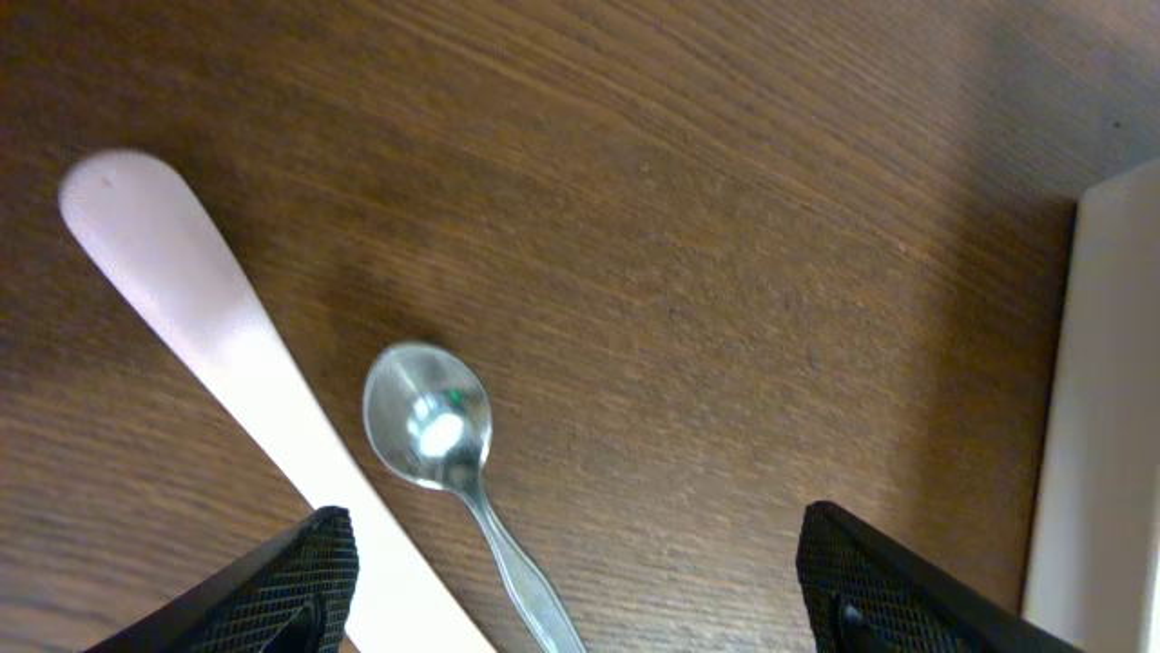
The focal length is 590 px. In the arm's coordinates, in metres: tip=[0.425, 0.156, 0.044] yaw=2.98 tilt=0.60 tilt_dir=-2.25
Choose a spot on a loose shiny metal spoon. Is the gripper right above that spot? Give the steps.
Loose shiny metal spoon: pixel (430, 421)
Where the gripper would land: (504, 473)
Offset right in the image: about -0.020 m
Offset up in the image: about 0.014 m
Image right, in the arm's axes = (cos(yaw), sin(yaw)) = (cos(2.98), sin(2.98)) = (-0.987, 0.161)
Image up, in the arm's axes = (-sin(yaw), cos(yaw)) = (-0.161, -0.987)
Move = offset right * image right + offset up * image up = -0.020 * (-0.987, 0.161) + 0.014 * (-0.161, -0.987) = (0.017, -0.017) m
Goal = tip + move = (0.425, 0.156) + (0.017, -0.017) = (0.442, 0.139) m
Length of the move = sqrt(0.017^2 + (-0.017)^2) = 0.024 m
Lined up (within 0.02 m)? 0.024 >= 0.02, so no
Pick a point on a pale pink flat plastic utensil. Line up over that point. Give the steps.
Pale pink flat plastic utensil: pixel (200, 327)
Where the gripper would land: (504, 473)
Offset right in the image: about -0.067 m
Offset up in the image: about 0.034 m
Image right, in the arm's axes = (cos(yaw), sin(yaw)) = (cos(2.98), sin(2.98)) = (-0.987, 0.161)
Image up, in the arm's axes = (-sin(yaw), cos(yaw)) = (-0.161, -0.987)
Move = offset right * image right + offset up * image up = -0.067 * (-0.987, 0.161) + 0.034 * (-0.161, -0.987) = (0.061, -0.044) m
Goal = tip + move = (0.425, 0.156) + (0.061, -0.044) = (0.486, 0.112) m
Length of the move = sqrt(0.061^2 + (-0.044)^2) = 0.075 m
Lined up to begin with (within 0.02 m)? 0.075 >= 0.02, so no
